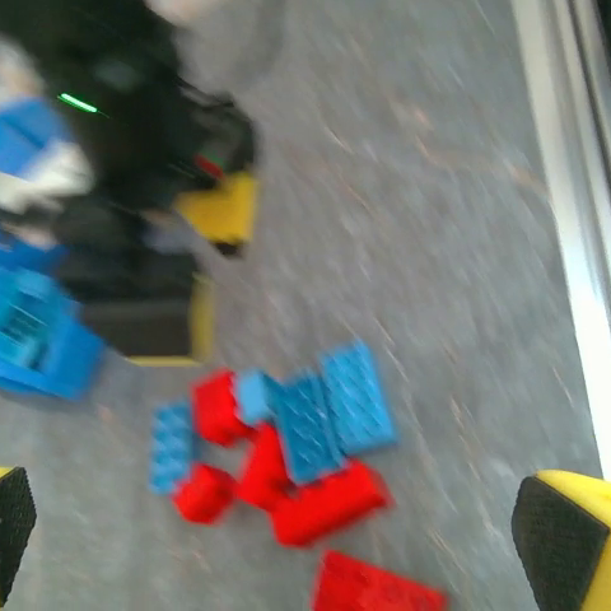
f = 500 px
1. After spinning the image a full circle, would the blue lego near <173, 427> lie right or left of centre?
left
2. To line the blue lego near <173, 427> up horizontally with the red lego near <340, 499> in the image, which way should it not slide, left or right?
left
